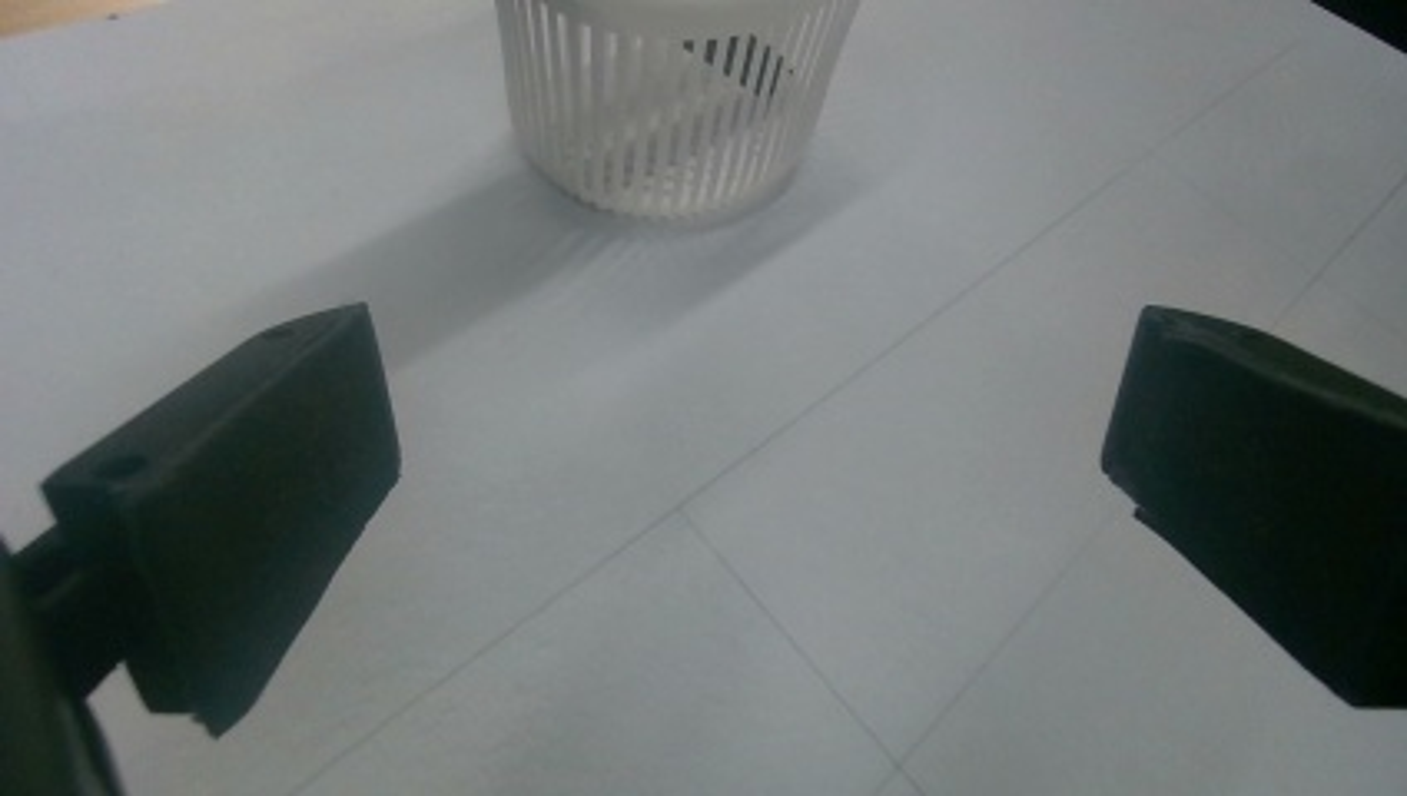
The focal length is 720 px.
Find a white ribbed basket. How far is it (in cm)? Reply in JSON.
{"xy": [665, 91], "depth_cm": 21.8}
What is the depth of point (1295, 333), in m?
0.304
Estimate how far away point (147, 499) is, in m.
0.053
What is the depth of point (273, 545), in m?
0.066
